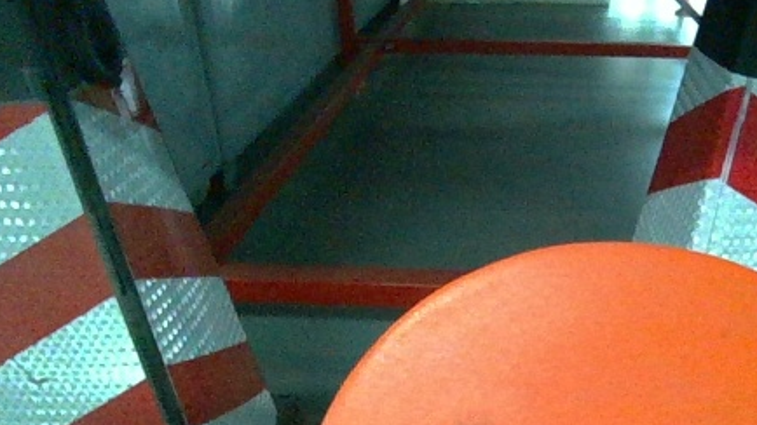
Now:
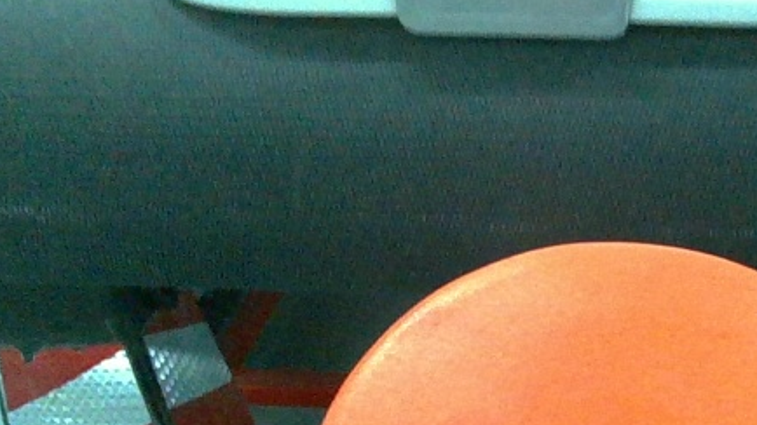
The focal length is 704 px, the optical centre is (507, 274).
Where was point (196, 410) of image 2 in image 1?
[141, 217]
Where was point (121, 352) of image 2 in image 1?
[43, 118]
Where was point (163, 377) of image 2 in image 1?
[98, 161]
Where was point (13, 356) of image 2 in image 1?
out of view
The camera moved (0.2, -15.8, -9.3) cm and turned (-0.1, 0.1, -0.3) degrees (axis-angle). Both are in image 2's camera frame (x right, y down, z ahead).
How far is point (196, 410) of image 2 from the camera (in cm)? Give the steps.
In image 1: (141, 217)
Lens distortion: small
With the camera's turn undone = (141, 217) rotated by (0.1, -0.1, 0.3) degrees = (140, 214)
Shift in y = 214 - 410 = -196 px
Pixels from centre = 214 - 274 = -60 px
Depth = (focal length · move down - pixels from centre · move ahead) / shift = (704 · (-15.8) - (-60) · (-9.3)) / (-196) = (-11123.2 - 558) / (-196) = -11681.2 / (-196) = 59.6 cm
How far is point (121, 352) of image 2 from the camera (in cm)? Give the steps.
In image 1: (43, 118)
Lens distortion: small
With the camera's turn undone = (43, 118) rotated by (0.1, -0.1, 0.3) degrees = (42, 114)
Shift in y = 114 - 352 = -238 px
Pixels from centre = 114 - 274 = -160 px
Depth = (focal length · move down - pixels from centre · move ahead) / shift = (704 · (-15.8) - (-160) · (-9.3)) / (-238) = (-11123.2 - 1488) / (-238) = -12611.2 / (-238) = 53.0 cm
